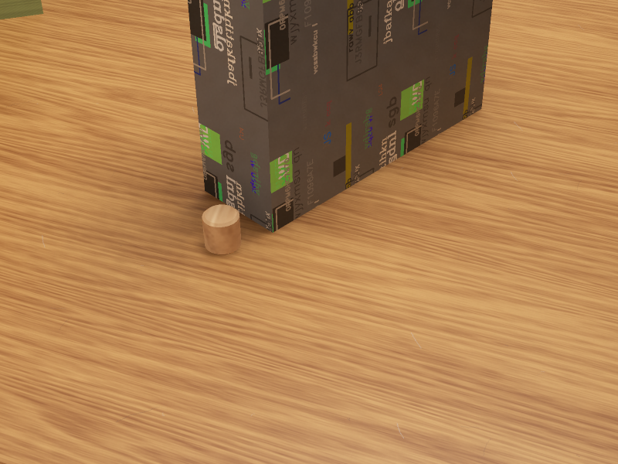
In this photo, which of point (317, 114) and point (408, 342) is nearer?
point (408, 342)

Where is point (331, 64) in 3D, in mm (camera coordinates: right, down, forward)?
(12, -92, 556)

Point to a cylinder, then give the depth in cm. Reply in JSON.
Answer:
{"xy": [222, 229], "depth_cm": 55.6}

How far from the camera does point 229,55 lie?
1.763 feet

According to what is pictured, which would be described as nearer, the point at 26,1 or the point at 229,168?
the point at 229,168

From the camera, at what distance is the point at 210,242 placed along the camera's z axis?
563 mm

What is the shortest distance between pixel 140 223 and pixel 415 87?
186 mm

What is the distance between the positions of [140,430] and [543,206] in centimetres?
27.6

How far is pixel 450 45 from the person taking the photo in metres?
0.631

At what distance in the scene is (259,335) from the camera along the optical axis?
0.516 metres

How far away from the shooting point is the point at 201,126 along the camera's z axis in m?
0.588

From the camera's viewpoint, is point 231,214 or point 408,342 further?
point 231,214

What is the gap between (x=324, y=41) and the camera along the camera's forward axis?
54.3 cm

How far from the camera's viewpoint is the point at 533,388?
48.4cm

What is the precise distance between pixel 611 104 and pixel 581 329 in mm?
235

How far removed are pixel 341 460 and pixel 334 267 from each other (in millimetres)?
136

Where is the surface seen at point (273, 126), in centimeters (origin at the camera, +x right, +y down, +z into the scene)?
(-1.9, -5.6, 54.3)

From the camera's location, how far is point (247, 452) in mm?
455
